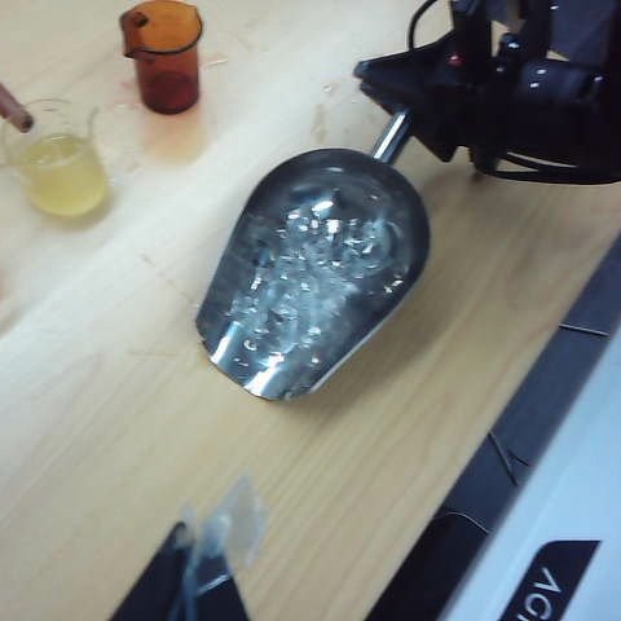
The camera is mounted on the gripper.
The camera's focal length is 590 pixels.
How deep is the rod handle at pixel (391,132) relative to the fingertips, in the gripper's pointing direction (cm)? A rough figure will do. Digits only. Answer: 34
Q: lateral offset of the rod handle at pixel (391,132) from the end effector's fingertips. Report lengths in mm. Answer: right 101
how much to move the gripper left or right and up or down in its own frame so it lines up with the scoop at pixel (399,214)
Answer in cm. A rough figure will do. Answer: right 10, down 5
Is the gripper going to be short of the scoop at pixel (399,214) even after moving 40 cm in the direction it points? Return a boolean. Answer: False
